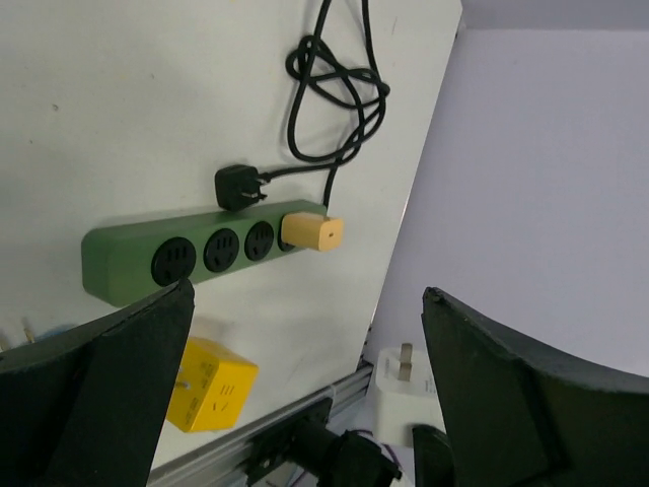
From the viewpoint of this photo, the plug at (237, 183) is 13 inches away.
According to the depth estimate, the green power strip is 10 inches from the camera.
